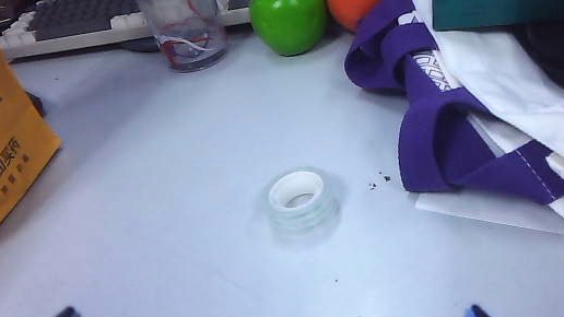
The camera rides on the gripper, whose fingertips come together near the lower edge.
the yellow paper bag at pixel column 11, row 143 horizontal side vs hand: Left.
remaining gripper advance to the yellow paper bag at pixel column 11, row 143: 26.6 centimetres.
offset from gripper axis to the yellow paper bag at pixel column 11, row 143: 24.5 centimetres to the left; 14.4 centimetres down.
